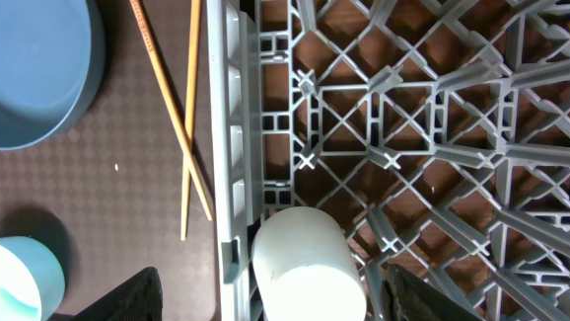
**Is the gripper pointing at the white cup seen at 305,271 tightly enough, meaning within 1 inch?**
Nope.

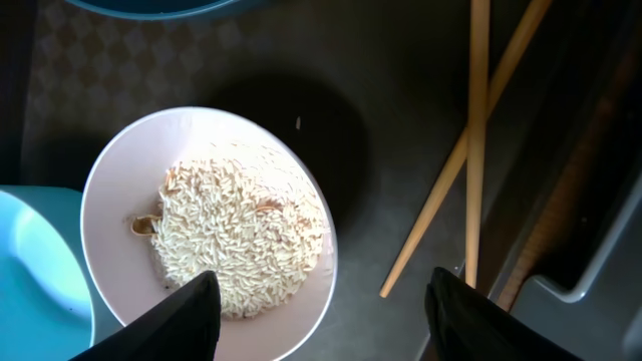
**Is the gripper pointing at the white bowl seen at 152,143 tightly enough, meaning within 2 inches?**
Nope.

